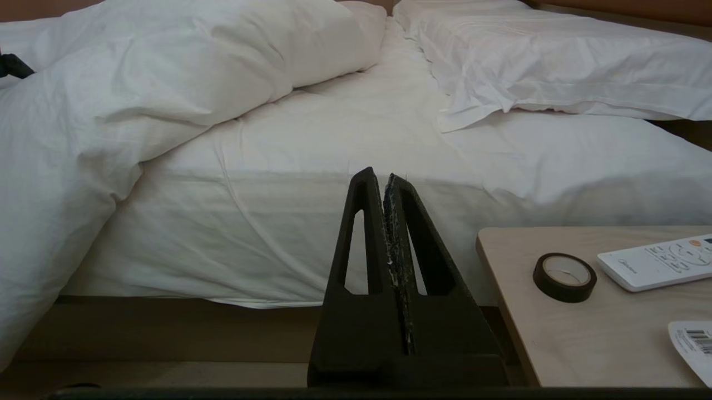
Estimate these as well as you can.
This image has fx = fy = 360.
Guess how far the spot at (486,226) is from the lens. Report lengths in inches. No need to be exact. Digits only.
20
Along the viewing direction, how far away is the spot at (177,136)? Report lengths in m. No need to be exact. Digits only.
0.52
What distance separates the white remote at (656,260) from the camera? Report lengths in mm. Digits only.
407
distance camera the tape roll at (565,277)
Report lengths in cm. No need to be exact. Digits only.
39
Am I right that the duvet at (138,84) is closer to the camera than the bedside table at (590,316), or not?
no
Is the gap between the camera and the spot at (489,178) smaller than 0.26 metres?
no
